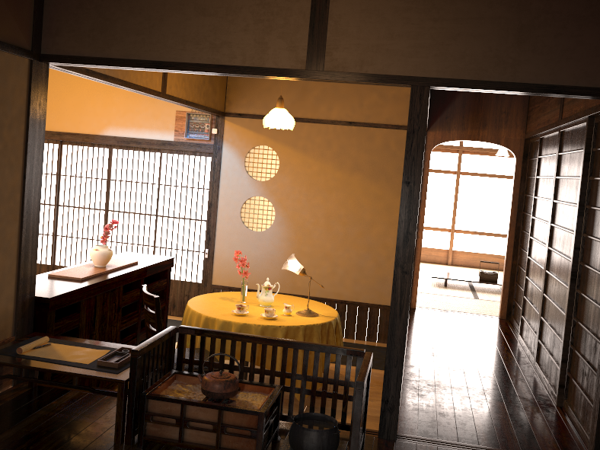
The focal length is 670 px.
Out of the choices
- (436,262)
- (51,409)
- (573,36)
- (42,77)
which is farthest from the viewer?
(436,262)

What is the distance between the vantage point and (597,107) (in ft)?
14.0

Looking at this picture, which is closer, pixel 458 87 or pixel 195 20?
pixel 458 87

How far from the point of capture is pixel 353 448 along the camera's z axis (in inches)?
130

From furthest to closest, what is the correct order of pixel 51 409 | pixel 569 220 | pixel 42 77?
pixel 569 220 → pixel 42 77 → pixel 51 409

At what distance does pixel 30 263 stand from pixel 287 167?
401 centimetres

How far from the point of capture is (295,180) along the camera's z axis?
7819 mm

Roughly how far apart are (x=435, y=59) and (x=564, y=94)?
2.31 ft

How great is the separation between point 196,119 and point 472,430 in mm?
5116

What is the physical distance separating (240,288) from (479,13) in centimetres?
508

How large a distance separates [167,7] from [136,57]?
0.35 m

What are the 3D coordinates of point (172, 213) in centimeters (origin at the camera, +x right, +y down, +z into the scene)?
(-189, -17, 1002)

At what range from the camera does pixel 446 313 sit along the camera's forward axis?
298 inches

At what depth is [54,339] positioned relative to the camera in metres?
4.07

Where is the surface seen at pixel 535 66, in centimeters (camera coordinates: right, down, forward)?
(126, -85, 359)

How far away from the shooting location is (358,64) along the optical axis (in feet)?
12.3

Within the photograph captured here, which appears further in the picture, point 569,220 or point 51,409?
point 569,220

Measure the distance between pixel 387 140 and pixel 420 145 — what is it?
392cm

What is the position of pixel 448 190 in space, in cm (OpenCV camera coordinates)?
(347, -80, 1573)

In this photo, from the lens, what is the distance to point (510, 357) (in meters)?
5.90

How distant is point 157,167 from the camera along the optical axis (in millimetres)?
10162

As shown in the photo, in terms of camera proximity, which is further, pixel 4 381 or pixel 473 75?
pixel 4 381

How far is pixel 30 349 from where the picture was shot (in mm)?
3840
